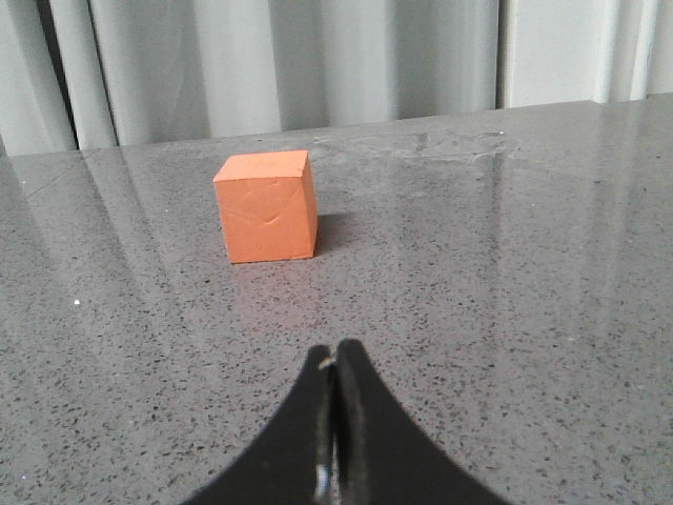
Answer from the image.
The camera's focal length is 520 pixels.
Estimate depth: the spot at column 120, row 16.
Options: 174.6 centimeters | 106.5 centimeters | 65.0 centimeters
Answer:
65.0 centimeters
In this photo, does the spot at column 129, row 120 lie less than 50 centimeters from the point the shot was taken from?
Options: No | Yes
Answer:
No
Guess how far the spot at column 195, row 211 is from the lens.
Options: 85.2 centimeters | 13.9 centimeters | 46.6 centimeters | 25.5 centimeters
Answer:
46.6 centimeters
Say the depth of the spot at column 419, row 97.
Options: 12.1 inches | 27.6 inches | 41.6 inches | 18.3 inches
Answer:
27.6 inches
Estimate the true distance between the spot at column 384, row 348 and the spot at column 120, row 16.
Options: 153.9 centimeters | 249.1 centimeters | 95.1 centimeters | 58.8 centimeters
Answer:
58.8 centimeters
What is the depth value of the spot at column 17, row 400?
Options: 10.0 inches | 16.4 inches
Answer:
10.0 inches
